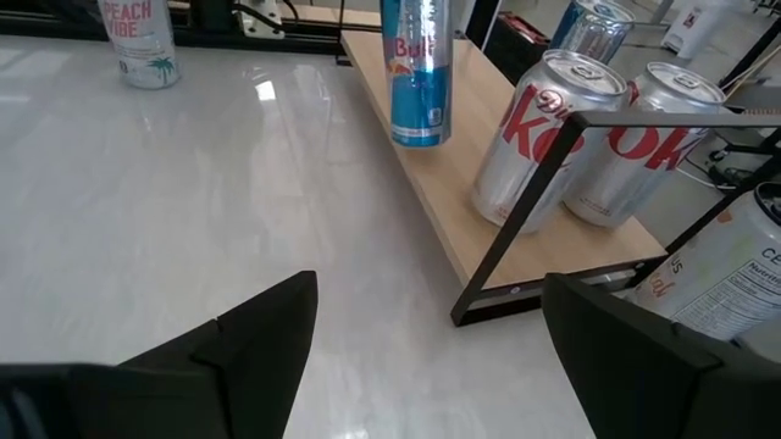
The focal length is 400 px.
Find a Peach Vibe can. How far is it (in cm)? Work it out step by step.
Pixel: (140, 42)
Opposite edges: (114, 48), (172, 35)
Span in the image = sqrt((172 - 114)**2 + (48 - 35)**2) = 59 px
Actual span ~ 5.7 cm
Depth = focal length * actual span / span in the image = 400 * 5.7 / 59 = 38.6 cm
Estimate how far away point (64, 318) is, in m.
0.249
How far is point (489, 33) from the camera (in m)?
2.229
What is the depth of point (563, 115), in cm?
24.1
